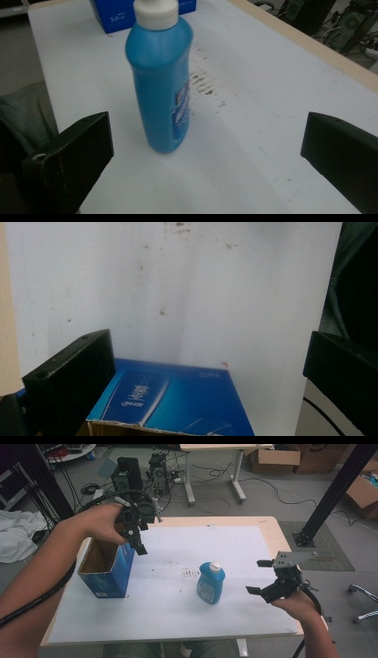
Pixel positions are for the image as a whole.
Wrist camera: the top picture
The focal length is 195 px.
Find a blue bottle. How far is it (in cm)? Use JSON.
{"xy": [162, 80], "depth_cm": 16.5}
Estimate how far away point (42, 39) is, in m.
0.43
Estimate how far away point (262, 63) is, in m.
0.40
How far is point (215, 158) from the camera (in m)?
0.27
